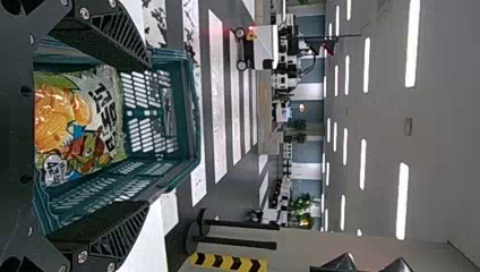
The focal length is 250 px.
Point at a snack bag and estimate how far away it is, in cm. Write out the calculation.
Pixel: (78, 135)
Edges: (75, 73), (81, 176)
Size in the image = √((81 − 75)² + (176 − 73)²) = 103 px
Real size ≈ 14.5 cm
Depth = focal length × real size ÷ size in the image = 250 × 14.5 ÷ 103 = 35.2 cm
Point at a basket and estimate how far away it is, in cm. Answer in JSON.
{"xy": [161, 100], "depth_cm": 44.8}
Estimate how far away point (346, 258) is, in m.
1.730
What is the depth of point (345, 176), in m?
7.942
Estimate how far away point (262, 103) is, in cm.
693.5
